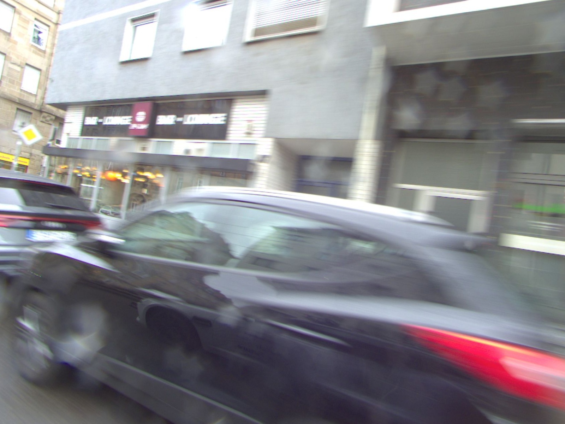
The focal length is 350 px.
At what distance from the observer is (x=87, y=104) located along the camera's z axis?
12225 millimetres

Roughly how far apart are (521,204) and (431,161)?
1647 mm

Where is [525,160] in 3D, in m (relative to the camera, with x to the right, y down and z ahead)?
(4.92, -1.01, 7.04)

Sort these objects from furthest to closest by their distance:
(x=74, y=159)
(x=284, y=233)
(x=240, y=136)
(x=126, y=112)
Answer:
1. (x=74, y=159)
2. (x=126, y=112)
3. (x=240, y=136)
4. (x=284, y=233)

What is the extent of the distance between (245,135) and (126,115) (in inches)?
191

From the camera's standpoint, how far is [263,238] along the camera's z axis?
192 centimetres

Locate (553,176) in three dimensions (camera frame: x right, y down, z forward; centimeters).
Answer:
(529, -67, 678)

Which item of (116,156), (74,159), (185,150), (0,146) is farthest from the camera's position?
(0,146)

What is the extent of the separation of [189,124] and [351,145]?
15.3 ft

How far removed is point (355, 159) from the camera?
7.92m

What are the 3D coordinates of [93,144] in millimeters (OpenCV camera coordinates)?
(-6279, -2153, 11715)

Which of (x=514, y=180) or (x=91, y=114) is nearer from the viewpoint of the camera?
(x=514, y=180)

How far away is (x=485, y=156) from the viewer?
6.21 metres

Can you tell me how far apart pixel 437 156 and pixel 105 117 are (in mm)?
10143

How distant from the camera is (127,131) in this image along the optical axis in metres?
10.9

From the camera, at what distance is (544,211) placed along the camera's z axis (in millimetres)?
6772

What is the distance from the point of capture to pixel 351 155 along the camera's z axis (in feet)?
25.6

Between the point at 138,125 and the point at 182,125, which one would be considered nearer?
the point at 182,125

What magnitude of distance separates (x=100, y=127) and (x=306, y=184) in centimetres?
765

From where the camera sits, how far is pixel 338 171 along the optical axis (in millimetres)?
8182

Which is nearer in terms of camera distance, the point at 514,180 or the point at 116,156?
the point at 514,180

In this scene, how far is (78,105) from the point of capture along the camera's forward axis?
12.5 metres

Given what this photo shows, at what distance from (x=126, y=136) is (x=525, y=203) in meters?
10.5
